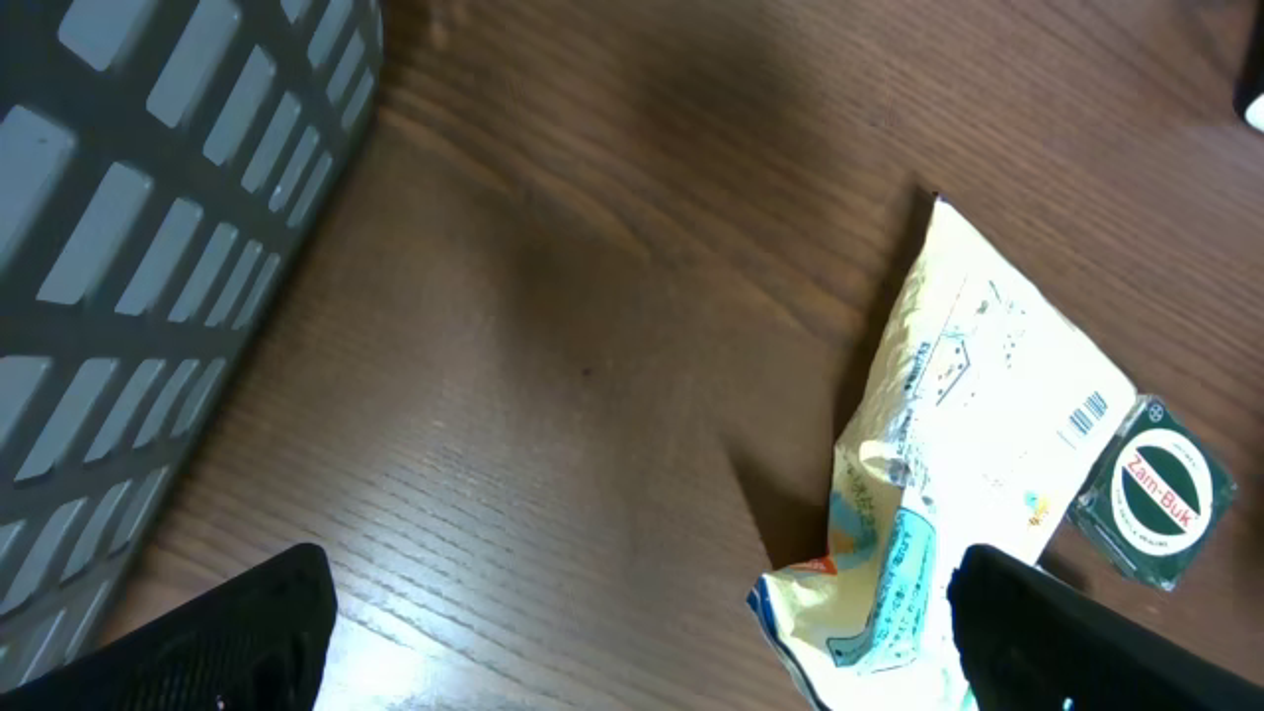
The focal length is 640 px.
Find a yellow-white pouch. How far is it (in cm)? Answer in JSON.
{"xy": [998, 395], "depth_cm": 24.8}
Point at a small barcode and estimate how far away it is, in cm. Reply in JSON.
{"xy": [1087, 415], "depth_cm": 26.3}
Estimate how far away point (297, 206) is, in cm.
19.9
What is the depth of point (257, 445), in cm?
24.4
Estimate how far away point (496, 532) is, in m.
0.258
